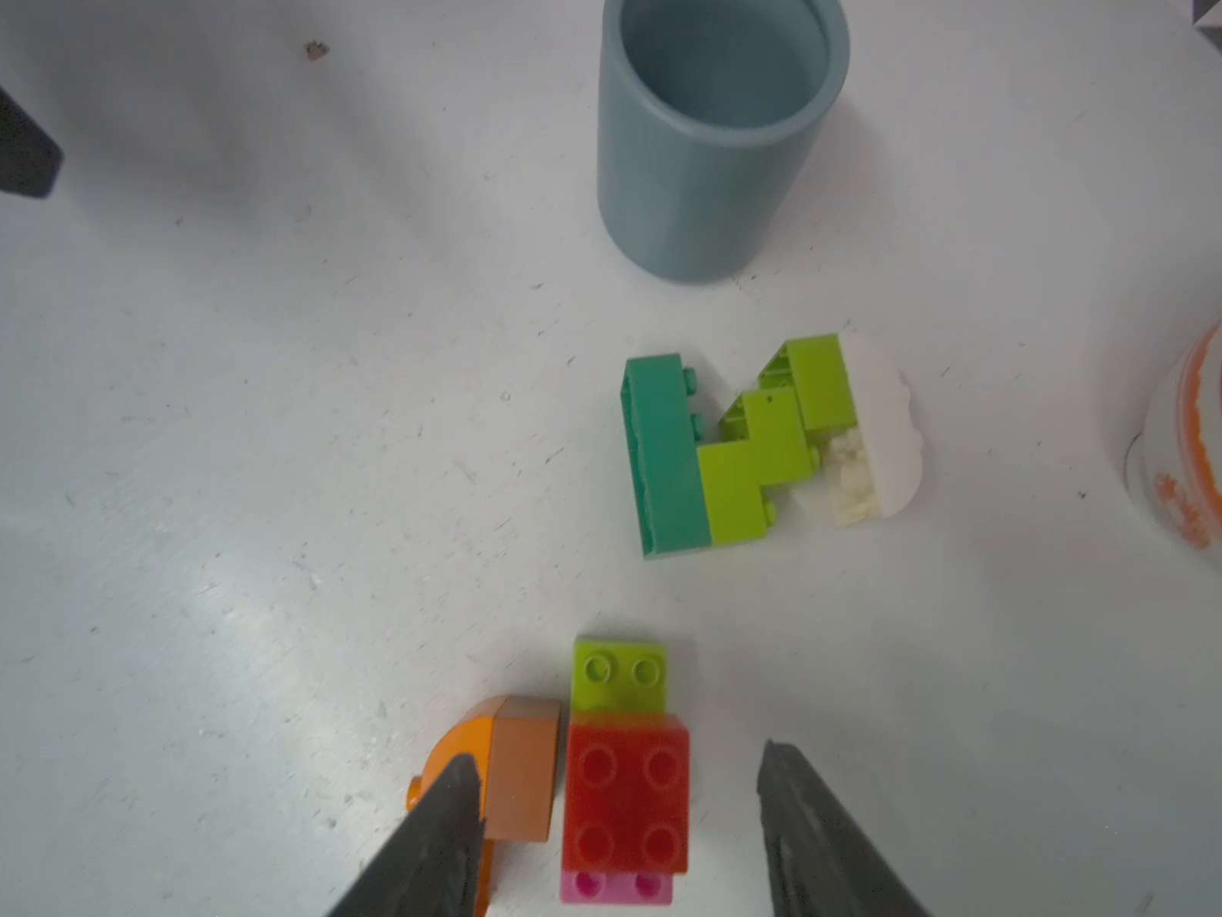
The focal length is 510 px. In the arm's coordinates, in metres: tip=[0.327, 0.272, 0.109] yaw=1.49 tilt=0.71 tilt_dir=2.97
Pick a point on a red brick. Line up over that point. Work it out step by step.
Red brick: pixel (626, 795)
Spot straight below the gripper: (593, 729)
Gap right in the picture ≈ 0.008 m
Gap up in the picture ≈ -0.014 m
Picture right, in the arm's axes = (cos(yaw), sin(yaw)) = (cos(1.49), sin(1.49)) = (0.081, 0.997)
Picture up, in the arm's axes = (-sin(yaw), cos(yaw)) = (-0.997, 0.081)
Move = gap right × picture right + gap up × picture up = 0.008 × (0.081, 0.997) + (-0.014) × (-0.997, 0.081) = (0.015, 0.007) m
New position = tip + move = (0.327, 0.272) + (0.015, 0.007) = (0.342, 0.279) m
Length of the move = √(0.015² + 0.007²) = 0.017 m
Already lined up (within 0.02 m)? 0.017 < 0.02, so yes
